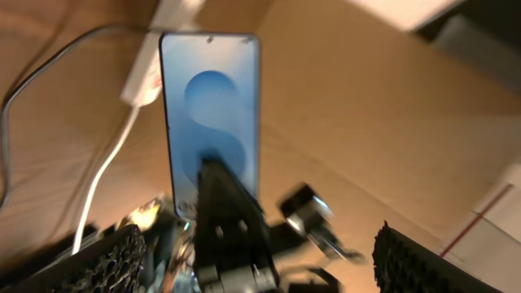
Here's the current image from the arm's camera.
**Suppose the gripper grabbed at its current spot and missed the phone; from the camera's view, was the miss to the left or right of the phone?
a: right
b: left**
a

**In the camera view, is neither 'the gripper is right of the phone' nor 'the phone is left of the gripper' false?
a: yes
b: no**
a

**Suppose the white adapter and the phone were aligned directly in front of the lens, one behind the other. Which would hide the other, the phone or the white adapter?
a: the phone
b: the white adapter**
a

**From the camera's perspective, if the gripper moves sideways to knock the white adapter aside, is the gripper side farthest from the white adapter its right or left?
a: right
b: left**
a

